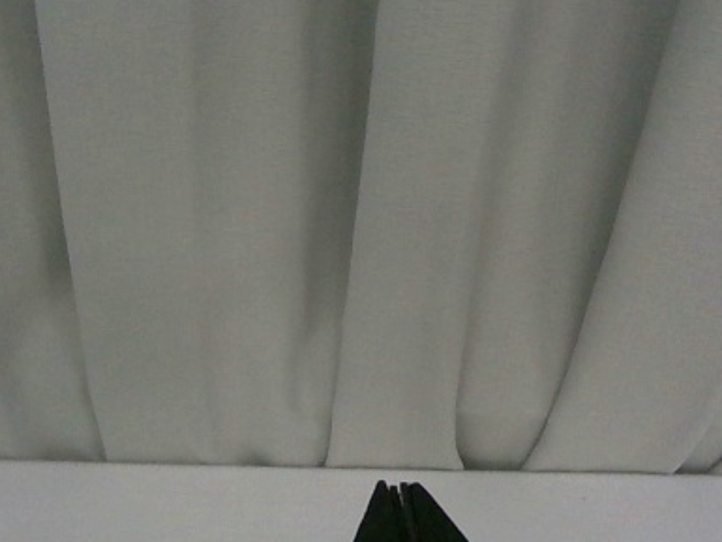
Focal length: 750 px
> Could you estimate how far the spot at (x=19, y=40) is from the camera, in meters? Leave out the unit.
0.324
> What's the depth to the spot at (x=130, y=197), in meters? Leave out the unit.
0.346
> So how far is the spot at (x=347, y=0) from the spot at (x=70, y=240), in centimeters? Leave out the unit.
17.3
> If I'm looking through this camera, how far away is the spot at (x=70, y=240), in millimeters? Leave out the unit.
361
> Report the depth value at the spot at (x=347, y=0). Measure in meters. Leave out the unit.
0.324
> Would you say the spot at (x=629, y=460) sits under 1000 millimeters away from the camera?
Yes.
